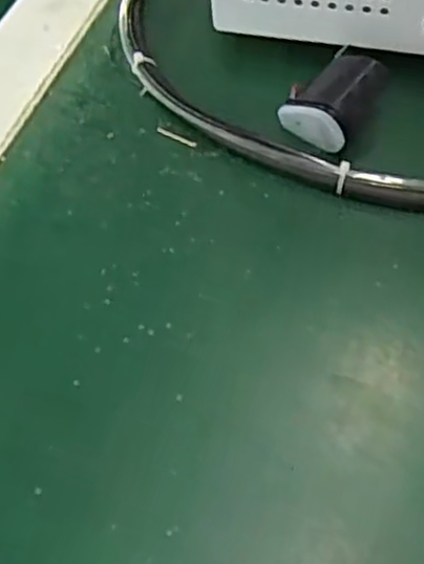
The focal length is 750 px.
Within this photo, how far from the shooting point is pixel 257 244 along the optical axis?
12.54 inches

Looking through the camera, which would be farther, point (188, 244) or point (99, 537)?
point (188, 244)

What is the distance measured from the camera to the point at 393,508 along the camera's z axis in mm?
252

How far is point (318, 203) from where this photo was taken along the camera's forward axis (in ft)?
1.073

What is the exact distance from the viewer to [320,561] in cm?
24.6

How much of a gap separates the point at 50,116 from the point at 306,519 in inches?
8.89

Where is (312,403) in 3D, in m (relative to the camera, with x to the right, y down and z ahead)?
(0.037, 0.044, 0.276)

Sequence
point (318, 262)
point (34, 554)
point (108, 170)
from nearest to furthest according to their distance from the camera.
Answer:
point (34, 554), point (318, 262), point (108, 170)

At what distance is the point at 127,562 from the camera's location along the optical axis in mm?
248

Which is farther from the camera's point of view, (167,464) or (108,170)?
(108,170)

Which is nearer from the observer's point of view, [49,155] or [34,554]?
[34,554]

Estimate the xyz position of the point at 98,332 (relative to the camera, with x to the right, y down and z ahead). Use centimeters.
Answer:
(-4.5, 2.0, 29.8)

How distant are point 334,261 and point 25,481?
0.146m

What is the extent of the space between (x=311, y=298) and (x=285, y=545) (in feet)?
0.318

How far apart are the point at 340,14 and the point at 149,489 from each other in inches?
9.07

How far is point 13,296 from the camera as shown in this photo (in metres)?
0.309

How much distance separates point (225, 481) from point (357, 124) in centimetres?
18.1

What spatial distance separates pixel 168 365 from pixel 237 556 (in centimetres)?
7.4

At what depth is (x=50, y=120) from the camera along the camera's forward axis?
366 millimetres

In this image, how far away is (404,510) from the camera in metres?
0.251

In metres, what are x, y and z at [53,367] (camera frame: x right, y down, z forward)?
(-0.061, 0.033, 0.290)

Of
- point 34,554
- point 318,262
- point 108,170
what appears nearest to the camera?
point 34,554

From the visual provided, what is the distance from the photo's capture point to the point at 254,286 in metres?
0.307
